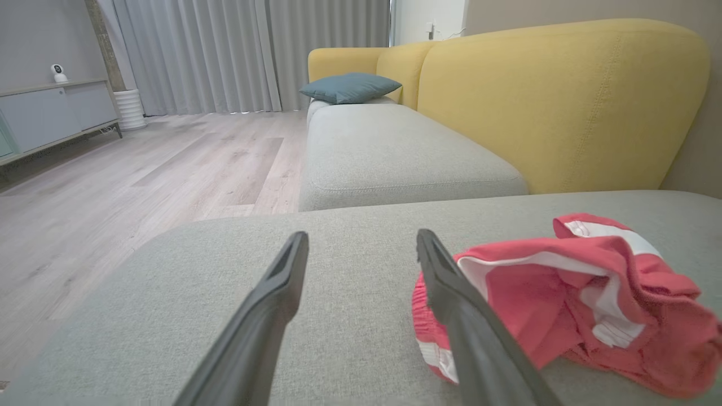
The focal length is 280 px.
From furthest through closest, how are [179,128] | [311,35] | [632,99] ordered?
[311,35], [179,128], [632,99]

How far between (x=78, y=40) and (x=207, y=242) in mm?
3307

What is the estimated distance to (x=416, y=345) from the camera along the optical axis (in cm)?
22.6

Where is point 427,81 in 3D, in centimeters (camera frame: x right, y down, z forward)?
(33.9, -68.2, 139.1)

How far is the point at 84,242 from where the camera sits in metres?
1.002

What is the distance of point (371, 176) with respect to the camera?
0.636m

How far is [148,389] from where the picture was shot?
20.3cm

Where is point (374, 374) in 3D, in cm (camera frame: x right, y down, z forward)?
(1.1, 12.2, 20.7)

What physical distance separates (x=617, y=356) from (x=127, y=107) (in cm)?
353.5

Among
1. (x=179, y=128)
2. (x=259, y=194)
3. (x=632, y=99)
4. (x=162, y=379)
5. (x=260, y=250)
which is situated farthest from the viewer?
(x=179, y=128)

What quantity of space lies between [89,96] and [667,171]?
328.8 centimetres

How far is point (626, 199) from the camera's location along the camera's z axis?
0.467m

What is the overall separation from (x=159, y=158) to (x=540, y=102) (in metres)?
2.190

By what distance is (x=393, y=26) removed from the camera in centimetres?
300.3

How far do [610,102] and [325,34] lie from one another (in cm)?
336.1

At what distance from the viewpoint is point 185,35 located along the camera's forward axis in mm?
2968

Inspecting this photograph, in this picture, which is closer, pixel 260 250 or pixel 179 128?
pixel 260 250

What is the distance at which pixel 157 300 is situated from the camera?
0.284 meters

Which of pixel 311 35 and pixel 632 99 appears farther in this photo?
pixel 311 35

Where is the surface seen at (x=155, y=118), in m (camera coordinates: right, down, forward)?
(-2.403, -1.133, 3.144)

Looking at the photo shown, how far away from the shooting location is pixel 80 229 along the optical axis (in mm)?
1076

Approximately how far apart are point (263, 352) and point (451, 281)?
0.174 ft

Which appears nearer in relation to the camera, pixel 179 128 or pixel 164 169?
pixel 164 169
